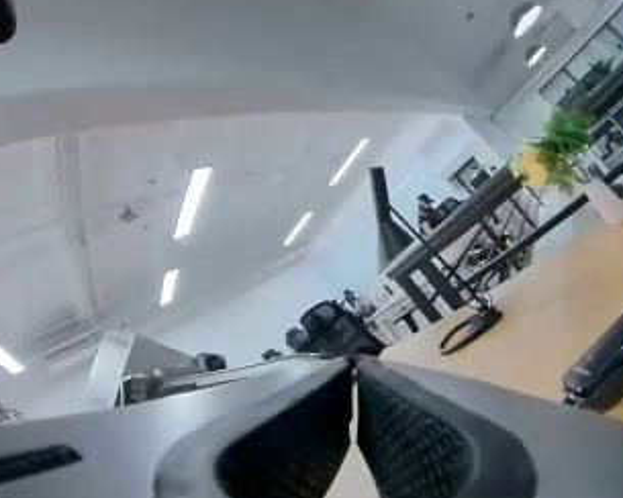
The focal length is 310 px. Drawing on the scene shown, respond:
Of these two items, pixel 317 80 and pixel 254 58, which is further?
pixel 317 80

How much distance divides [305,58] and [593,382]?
2.19m

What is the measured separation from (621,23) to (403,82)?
5.63 m

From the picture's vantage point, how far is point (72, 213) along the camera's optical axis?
3.02m

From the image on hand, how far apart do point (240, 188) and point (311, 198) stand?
1.70 meters

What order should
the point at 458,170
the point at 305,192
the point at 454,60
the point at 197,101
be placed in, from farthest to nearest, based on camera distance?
1. the point at 305,192
2. the point at 458,170
3. the point at 454,60
4. the point at 197,101

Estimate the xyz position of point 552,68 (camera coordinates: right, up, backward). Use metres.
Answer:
(4.818, 3.578, -4.407)

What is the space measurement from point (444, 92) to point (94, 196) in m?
4.46

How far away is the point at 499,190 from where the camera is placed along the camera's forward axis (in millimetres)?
895

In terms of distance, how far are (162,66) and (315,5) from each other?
209.7cm

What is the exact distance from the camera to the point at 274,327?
5754 millimetres

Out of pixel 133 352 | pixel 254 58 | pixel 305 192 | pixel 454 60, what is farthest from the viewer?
pixel 305 192

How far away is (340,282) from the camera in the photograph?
5.94 metres

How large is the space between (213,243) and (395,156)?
361.8 centimetres

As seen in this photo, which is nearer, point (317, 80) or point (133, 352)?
point (133, 352)

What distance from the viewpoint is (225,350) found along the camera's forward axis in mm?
5531

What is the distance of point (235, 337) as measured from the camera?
18.547ft

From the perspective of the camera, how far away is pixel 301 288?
19.916 feet

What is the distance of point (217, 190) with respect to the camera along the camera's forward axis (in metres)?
4.31

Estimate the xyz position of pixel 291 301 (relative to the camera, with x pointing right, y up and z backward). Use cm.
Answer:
(-39.5, -99.6, -596.5)

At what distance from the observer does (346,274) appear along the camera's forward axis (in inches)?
233.50

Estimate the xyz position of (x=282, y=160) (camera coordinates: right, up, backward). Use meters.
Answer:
(-0.452, 1.329, -4.547)
